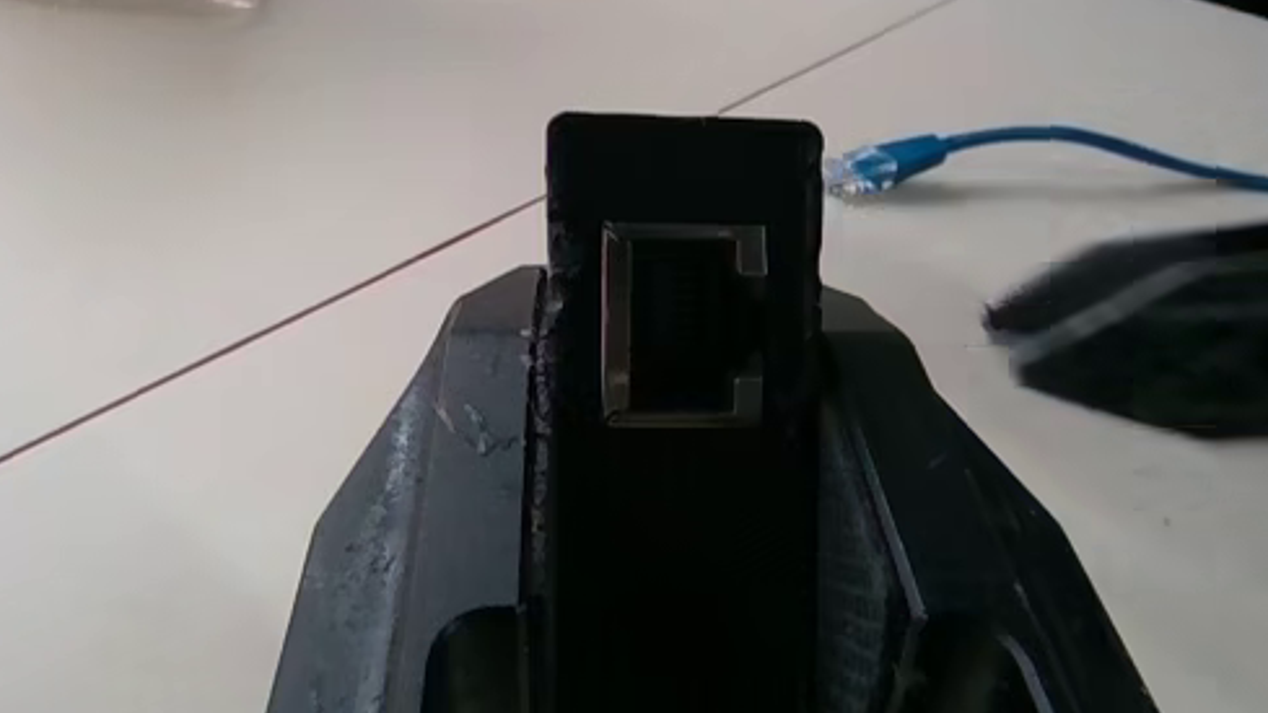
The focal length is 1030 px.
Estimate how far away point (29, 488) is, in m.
0.169
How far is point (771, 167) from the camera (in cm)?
7.8
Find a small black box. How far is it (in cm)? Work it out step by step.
Pixel: (680, 377)
Opposite edges: (548, 478), (815, 483)
Span in pixels = sqrt((815 - 548)**2 + (483 - 478)**2) = 267 px
Actual span ~ 1.9 cm
Distance from the camera = focal length * actual span / span in pixels = 1030 * 1.9 / 267 = 7.3 cm
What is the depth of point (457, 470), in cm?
6.7
